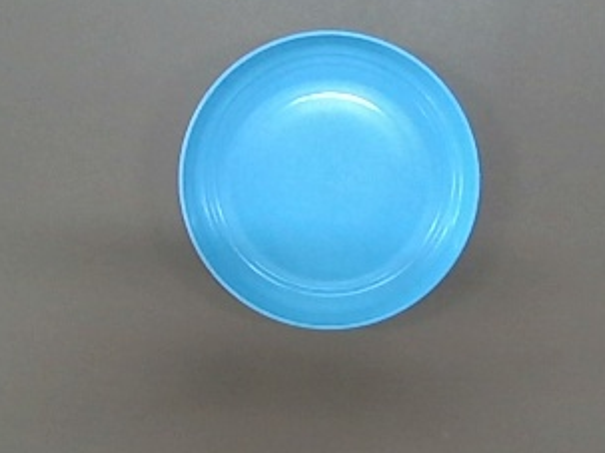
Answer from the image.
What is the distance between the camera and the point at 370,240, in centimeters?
53.1 cm

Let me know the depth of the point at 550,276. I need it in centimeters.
53.9 cm

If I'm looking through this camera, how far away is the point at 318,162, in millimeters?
523 mm

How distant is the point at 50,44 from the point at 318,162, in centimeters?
19.5 cm

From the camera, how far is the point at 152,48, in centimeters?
52.0 cm

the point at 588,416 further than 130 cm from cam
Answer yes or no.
no

